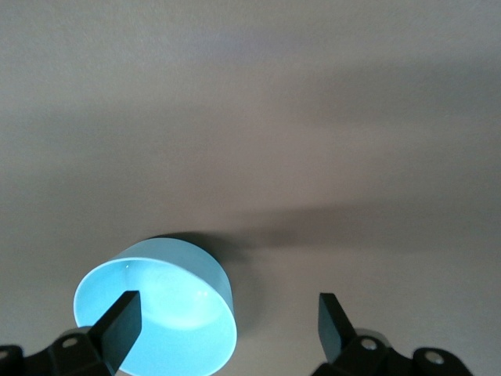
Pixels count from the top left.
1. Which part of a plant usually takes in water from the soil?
The roots usually take in water from the soil.
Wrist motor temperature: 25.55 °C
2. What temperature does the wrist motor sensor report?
The wrist motor temperature is 25.55 °C.
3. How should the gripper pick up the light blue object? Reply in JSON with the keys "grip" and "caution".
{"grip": "Place one finger inside the opening and one outside, then close gently on the wall.", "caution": "Avoid pushing it sideways, as it may roll or slide."}
4. How far must I push the gripper forward so the fingertips line up with the blue bowl near (169,309)?
9.3 cm.
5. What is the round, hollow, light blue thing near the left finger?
It looks like a plain cup or small bowl.
6. The blue bowl near (169,309), left or right of the fingertips, and how much?
Left: 6.1 cm.
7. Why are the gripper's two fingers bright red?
They aren't red; both of the gripper's fingers are black.
8. To have my jaws aim straight at the blue bowl near (169,309), which way in my camera view: up or down?
Down.
